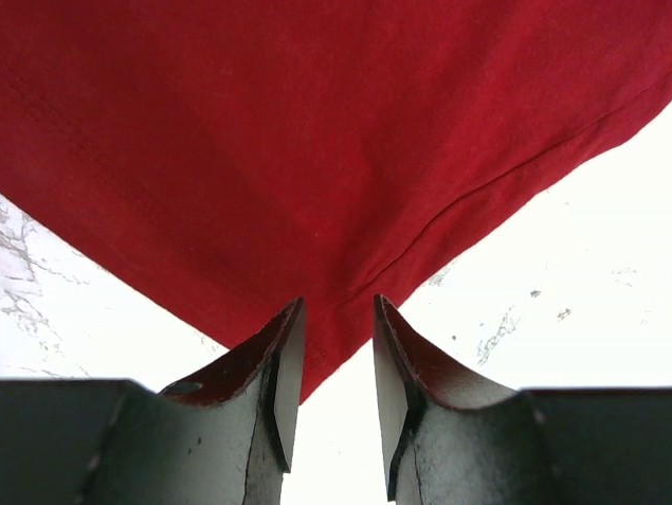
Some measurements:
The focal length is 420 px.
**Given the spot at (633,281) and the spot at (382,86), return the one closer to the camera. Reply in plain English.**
The spot at (382,86), I think.

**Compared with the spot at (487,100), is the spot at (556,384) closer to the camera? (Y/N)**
N

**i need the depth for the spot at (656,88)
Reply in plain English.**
It's 152mm away.

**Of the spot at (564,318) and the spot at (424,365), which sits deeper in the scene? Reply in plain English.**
That's the spot at (564,318).

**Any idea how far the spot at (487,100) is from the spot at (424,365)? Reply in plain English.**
Looks like 103mm.

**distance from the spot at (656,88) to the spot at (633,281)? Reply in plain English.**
About 97mm, straight-line.

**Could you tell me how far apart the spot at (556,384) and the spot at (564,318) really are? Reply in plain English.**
Straight line: 52mm.

